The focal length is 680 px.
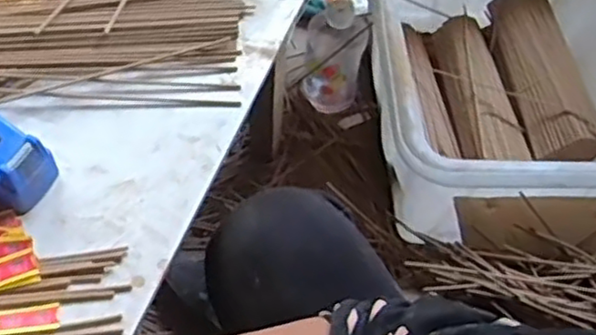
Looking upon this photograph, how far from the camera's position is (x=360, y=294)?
50.3cm

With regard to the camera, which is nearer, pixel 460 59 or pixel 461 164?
pixel 461 164

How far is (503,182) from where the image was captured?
751 mm

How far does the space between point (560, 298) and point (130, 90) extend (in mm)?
479

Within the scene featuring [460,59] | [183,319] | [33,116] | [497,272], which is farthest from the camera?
[460,59]

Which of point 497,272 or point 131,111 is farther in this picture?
point 497,272

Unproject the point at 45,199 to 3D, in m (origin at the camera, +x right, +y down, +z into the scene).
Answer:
(-0.205, 0.026, 0.537)

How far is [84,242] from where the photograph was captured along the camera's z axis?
20.54 inches

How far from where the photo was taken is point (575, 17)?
109.9 centimetres

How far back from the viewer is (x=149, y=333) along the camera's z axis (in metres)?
0.918

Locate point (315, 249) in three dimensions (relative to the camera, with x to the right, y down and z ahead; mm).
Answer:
(12, 62, 518)

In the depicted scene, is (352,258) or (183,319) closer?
(352,258)

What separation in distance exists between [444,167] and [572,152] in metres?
0.352

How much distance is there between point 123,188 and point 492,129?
2.209ft

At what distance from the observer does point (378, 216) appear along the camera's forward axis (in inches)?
40.60

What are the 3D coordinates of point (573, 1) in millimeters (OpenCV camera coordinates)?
(430, -263, 1103)

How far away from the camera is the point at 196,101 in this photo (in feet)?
1.988

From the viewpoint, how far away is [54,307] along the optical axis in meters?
0.490

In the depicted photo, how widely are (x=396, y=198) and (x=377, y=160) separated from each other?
84 millimetres

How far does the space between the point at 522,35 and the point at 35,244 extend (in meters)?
0.846

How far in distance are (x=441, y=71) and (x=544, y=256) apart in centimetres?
44.0

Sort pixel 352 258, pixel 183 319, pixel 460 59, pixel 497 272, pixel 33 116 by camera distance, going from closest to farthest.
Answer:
pixel 352 258
pixel 33 116
pixel 497 272
pixel 183 319
pixel 460 59

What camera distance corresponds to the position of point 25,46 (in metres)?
0.590
